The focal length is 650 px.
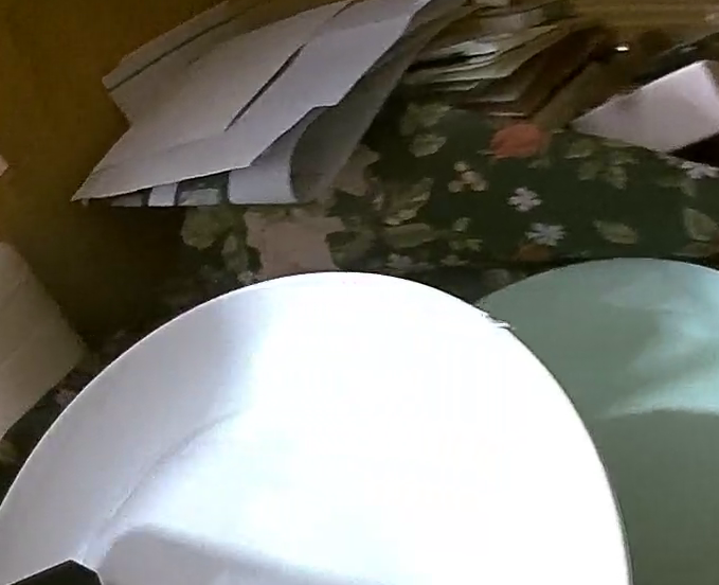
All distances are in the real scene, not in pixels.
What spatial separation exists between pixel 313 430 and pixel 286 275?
18.0 centimetres

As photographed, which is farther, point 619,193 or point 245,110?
point 245,110

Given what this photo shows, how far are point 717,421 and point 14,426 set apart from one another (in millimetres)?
327

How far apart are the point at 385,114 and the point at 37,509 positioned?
0.675 feet

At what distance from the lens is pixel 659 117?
258mm

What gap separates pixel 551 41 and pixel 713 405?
18.5cm

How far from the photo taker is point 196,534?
17.0cm

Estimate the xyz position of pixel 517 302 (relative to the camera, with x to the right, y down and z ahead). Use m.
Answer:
(0.071, 0.004, 0.291)

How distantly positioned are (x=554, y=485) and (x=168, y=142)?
0.28 meters

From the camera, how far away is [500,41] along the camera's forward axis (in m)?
0.27

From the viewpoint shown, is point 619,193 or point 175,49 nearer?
point 619,193

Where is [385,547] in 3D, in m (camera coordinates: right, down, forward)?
(0.005, 0.056, 0.137)

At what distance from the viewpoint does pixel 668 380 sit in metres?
0.23

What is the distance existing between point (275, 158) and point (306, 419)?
0.12 m

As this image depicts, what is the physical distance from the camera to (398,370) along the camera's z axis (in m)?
0.16

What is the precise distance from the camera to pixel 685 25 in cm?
29.1

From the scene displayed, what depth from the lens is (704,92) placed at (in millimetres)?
243

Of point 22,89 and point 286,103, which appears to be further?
point 22,89

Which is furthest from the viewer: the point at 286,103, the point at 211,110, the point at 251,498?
the point at 211,110

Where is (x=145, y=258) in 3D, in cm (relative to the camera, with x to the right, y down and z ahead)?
(-14.1, -2.8, 41.8)

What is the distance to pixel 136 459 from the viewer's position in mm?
196

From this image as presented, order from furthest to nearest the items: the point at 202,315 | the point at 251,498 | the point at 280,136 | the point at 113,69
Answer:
the point at 113,69, the point at 280,136, the point at 202,315, the point at 251,498

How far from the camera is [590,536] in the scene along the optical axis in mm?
100
